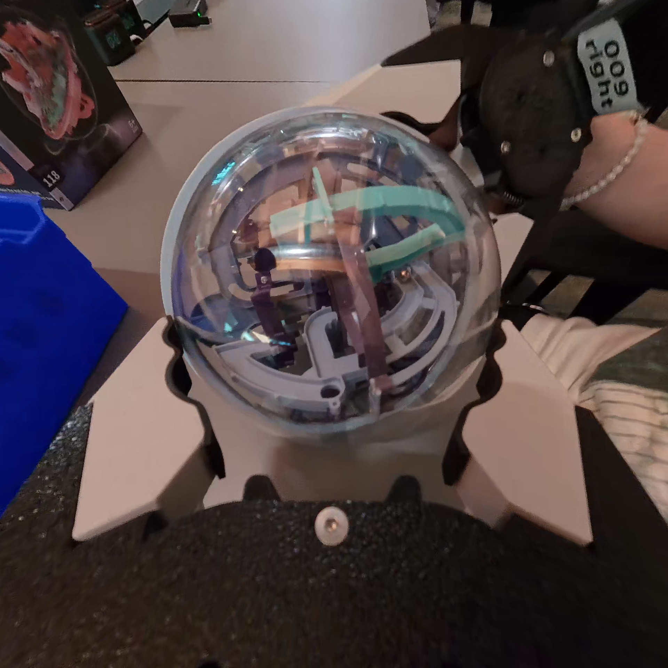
- What's the depth of the spot at (620, 538) in this frame?
- 0.052m
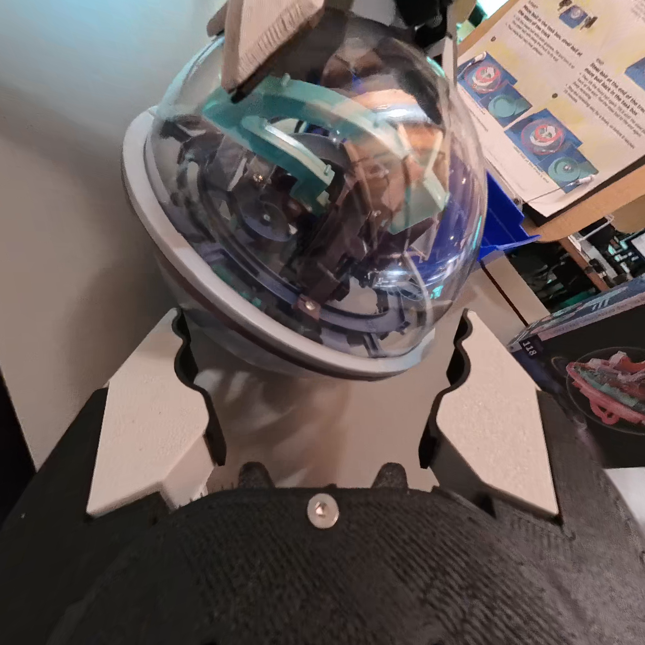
- What's the depth of the spot at (96, 1) in this frame?
- 0.265m
